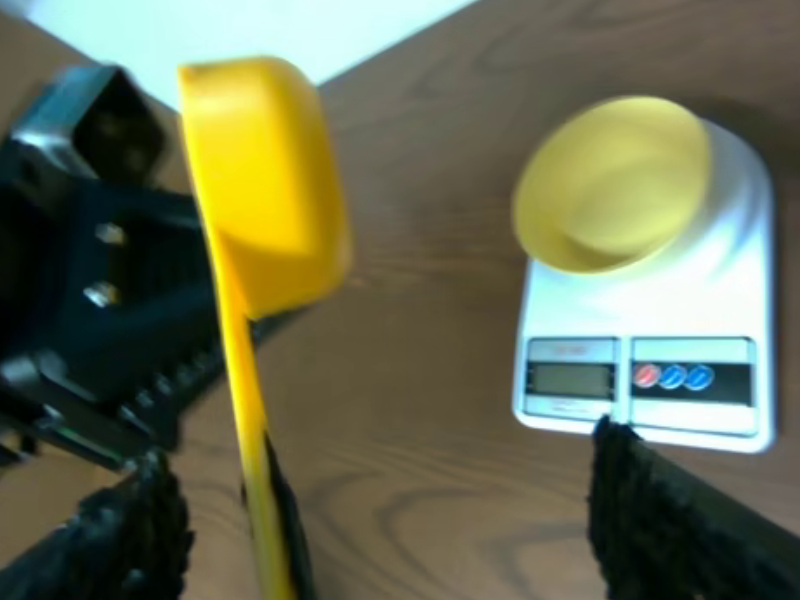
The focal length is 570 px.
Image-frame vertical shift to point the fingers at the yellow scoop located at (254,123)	Up.
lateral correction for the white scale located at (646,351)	Right 6.7 inches.
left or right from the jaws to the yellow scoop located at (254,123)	Left.
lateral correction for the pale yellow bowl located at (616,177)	Right 6.6 inches.
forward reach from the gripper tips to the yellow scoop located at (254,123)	1.7 inches.
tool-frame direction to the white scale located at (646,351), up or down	Down.
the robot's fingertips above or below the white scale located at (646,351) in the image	Below.
